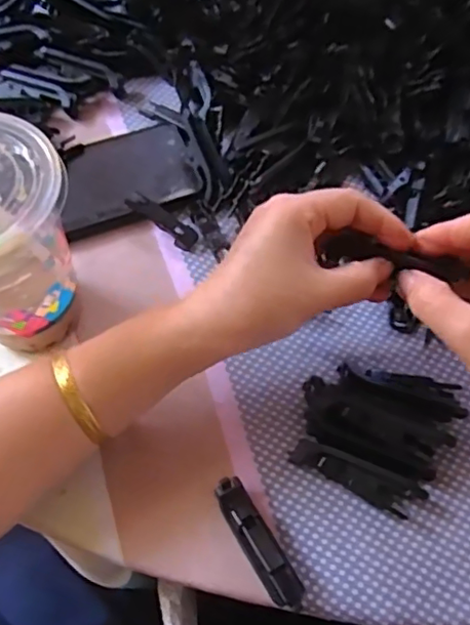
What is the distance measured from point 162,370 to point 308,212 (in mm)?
107

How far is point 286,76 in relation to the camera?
17.31 inches

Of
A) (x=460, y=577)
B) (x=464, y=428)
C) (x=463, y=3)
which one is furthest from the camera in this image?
(x=463, y=3)

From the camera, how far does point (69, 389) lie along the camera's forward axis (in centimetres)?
29.3

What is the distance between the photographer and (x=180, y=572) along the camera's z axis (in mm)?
313

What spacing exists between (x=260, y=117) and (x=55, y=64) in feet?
0.56

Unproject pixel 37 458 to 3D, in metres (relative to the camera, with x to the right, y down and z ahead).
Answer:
(-0.100, 0.074, 0.293)

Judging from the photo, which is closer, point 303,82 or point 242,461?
point 242,461

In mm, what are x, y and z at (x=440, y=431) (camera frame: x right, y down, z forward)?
(111, 65, 322)

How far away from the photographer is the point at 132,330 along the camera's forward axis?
0.984ft

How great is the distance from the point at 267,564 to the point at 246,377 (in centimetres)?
11.4

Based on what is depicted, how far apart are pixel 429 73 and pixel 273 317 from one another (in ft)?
0.78

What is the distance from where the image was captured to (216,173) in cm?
42.5

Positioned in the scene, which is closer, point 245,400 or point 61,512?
point 61,512

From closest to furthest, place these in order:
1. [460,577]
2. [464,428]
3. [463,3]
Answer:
[460,577]
[464,428]
[463,3]

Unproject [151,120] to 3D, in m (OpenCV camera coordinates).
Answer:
(-0.065, -0.146, 0.472)

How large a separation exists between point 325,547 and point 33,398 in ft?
0.58

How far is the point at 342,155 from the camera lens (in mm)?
428

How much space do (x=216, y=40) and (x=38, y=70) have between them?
5.49 inches

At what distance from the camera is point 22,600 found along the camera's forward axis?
51.8cm

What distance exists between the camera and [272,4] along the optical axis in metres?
0.46

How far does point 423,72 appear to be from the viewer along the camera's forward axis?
0.43m
